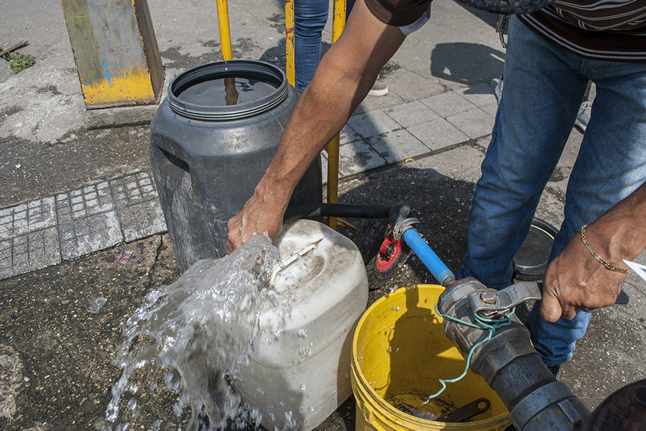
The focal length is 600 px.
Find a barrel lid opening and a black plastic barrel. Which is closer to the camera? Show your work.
Barrel lid opening: pixel (227, 89), depth ≈ 161.9 cm
Black plastic barrel: pixel (219, 151), depth ≈ 140.9 cm
Comparison: 140.9 < 161.9
Answer: black plastic barrel
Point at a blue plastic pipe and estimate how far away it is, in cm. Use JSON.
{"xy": [427, 256], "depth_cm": 128.1}
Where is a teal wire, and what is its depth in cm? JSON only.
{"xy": [481, 326], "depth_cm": 111.2}
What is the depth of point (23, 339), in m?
1.78
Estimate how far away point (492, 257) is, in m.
1.69
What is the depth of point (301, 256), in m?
1.41
